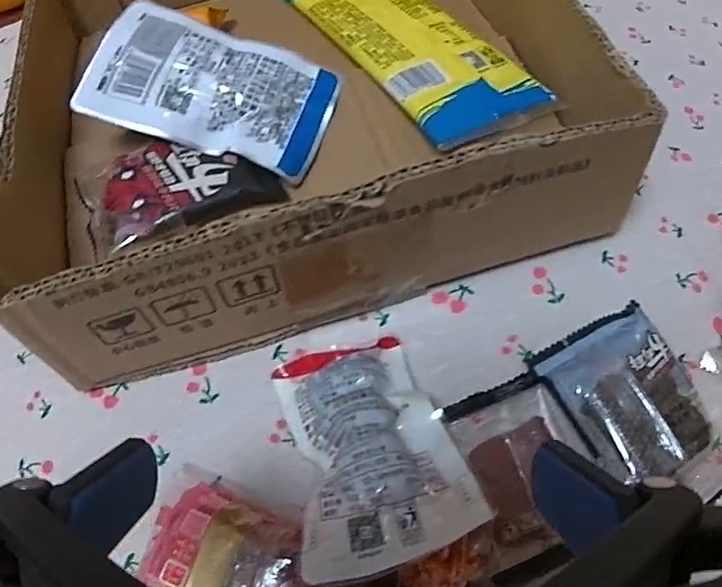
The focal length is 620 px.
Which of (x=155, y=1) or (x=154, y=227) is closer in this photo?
(x=154, y=227)

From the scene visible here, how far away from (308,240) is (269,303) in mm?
37

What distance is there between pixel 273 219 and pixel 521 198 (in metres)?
0.091

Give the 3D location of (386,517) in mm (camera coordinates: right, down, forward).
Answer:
(8, 71, 188)

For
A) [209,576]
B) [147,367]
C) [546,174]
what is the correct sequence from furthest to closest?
[147,367] > [546,174] > [209,576]

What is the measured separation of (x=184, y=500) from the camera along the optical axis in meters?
0.203

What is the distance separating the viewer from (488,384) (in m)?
0.240

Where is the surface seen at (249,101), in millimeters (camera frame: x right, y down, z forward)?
(-50, -87, 268)

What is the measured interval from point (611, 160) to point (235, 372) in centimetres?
16.9

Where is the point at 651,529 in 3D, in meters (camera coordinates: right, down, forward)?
(0.043, 0.034, 0.079)

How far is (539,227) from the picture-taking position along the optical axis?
9.48 inches

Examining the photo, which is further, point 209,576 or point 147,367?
point 147,367

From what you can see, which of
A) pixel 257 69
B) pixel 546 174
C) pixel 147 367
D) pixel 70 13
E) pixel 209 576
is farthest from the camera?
pixel 70 13

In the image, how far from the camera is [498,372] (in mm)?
243

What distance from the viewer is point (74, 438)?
234mm

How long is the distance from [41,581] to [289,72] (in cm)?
26.7

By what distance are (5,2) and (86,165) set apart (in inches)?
9.74

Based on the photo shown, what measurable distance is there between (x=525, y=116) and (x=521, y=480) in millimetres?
163

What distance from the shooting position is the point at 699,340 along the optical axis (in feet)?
0.802

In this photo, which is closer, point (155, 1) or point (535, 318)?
point (535, 318)

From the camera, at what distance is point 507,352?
0.809 ft

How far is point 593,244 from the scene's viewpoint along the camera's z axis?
0.270 meters

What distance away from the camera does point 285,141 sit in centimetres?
27.1
